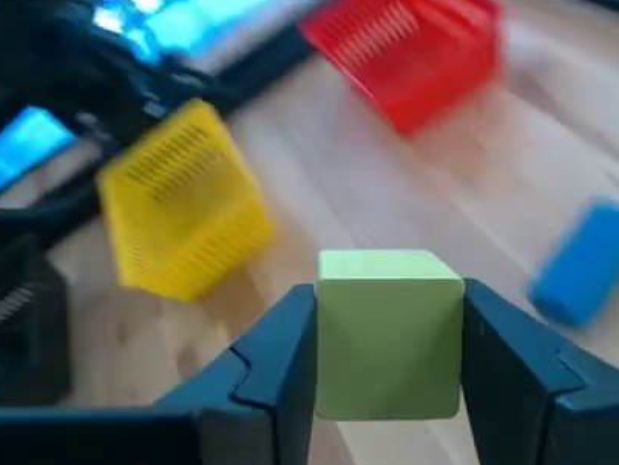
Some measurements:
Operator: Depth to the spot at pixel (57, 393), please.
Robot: 38.7 centimeters.
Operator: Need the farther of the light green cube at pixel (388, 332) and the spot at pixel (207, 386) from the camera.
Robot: The light green cube at pixel (388, 332).
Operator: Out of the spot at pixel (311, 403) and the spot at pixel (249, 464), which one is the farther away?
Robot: The spot at pixel (311, 403).
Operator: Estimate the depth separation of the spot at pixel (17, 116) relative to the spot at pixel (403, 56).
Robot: 31.7 centimeters.
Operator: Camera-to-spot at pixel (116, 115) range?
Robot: 47.3 centimeters.
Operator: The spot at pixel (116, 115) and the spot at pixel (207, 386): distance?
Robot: 45.9 centimeters.
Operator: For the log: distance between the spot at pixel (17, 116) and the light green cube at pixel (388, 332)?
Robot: 82.3 centimeters.
